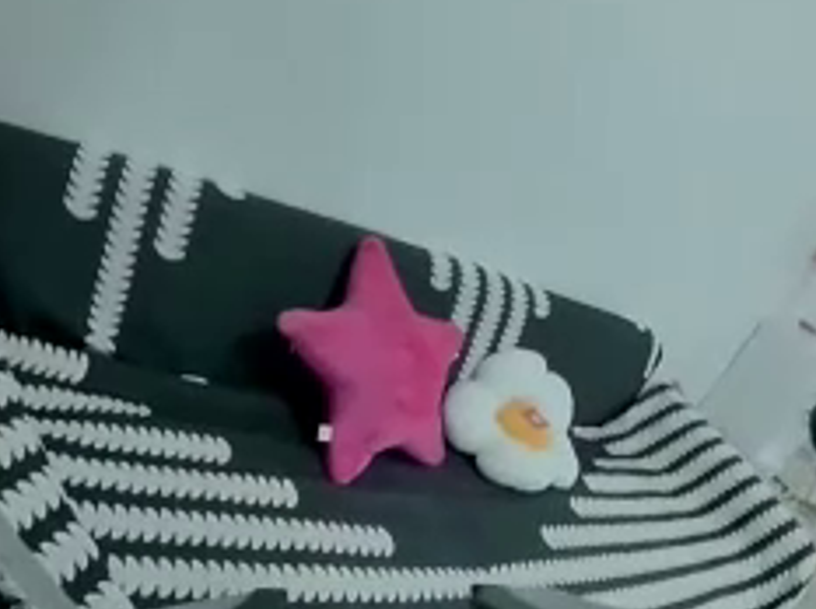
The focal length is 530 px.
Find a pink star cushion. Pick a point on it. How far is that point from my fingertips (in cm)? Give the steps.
Where the fingertips would meet: at (429, 573), depth ≈ 11.0 cm
Pink star cushion: at (379, 355), depth ≈ 77.7 cm
Forward = object depth - fingertip depth = 77.7 - 11.0 = 66.7 cm
Right of the fingertips ≈ -2.8 cm
Down from the fingertips ≈ -1.8 cm
Total distance = sqrt(forward^2 + right^2 + down^2) = sqrt(66.7^2 + (-2.8)^2 + (-1.8)^2) = 66.8 cm
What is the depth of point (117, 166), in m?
0.680
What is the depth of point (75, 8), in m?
0.578
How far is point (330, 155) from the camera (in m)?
0.825
